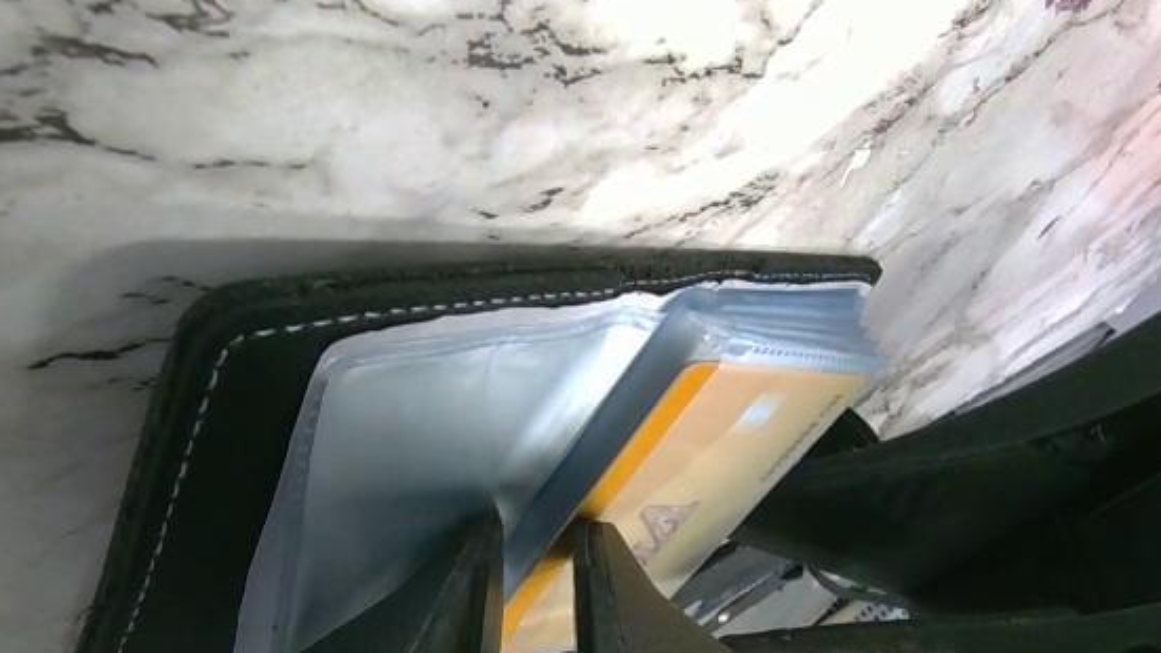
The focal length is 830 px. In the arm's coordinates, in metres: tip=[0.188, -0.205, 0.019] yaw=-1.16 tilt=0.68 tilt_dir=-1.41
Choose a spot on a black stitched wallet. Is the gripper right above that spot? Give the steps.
Black stitched wallet: at (251, 340)
Spot straight below the gripper: (536, 538)
Offset right in the image ~ -0.027 m
Offset up in the image ~ 0.080 m
Image right, in the arm's axes = (cos(yaw), sin(yaw)) = (cos(-1.16), sin(-1.16)) = (0.399, -0.917)
Image up, in the arm's axes = (-sin(yaw), cos(yaw)) = (0.917, 0.399)
Move = offset right * image right + offset up * image up = -0.027 * (0.399, -0.917) + 0.080 * (0.917, 0.399) = (0.063, 0.057) m
Target = tip + move = (0.188, -0.205) + (0.063, 0.057) = (0.251, -0.148) m
Distance to move = sqrt(0.063**2 + 0.057**2) = 0.085 m
Lined up (within 0.02 m)? 0.085 >= 0.02, so no
